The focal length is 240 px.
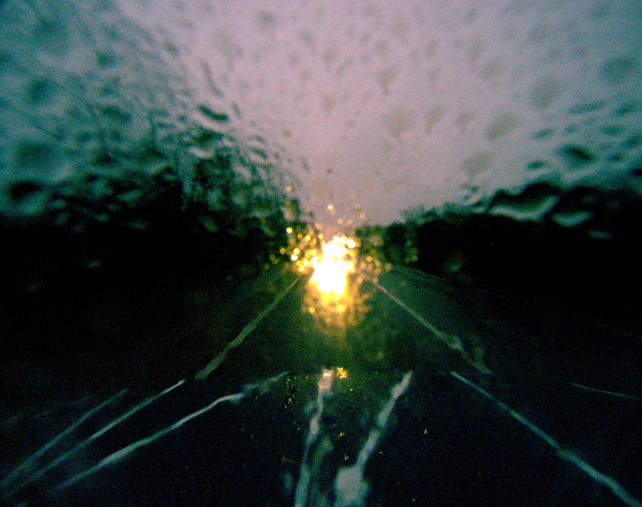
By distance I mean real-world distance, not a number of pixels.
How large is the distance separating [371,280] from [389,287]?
6.86 feet

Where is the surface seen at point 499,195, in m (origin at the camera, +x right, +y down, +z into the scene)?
(20.82, -6.79, 27.79)

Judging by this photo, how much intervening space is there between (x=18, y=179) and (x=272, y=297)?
12458 mm

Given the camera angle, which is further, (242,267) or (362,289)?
(242,267)

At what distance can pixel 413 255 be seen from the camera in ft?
89.2

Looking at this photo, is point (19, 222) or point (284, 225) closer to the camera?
point (19, 222)

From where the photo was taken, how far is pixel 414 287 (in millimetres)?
9429

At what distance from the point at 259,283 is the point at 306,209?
67.3 meters

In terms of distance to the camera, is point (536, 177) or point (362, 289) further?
point (536, 177)

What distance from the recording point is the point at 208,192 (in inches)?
1394

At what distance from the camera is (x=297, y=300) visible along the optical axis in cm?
778

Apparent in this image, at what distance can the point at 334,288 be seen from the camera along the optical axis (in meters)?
9.60

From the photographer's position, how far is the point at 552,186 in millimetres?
21039

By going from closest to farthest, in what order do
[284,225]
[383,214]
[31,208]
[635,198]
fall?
[383,214], [31,208], [635,198], [284,225]

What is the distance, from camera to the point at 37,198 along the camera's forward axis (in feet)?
35.9

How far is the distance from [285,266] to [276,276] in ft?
28.4

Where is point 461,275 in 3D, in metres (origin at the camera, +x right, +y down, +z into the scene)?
(10.40, 1.66, 17.80)

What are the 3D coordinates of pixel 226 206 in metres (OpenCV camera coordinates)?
(-17.06, -8.41, 44.12)

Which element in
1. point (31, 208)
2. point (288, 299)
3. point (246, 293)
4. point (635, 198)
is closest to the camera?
point (288, 299)

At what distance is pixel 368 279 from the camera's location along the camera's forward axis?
11.9m

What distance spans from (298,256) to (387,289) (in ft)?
115

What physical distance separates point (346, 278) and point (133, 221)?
45.3 feet

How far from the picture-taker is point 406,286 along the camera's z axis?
31.3ft
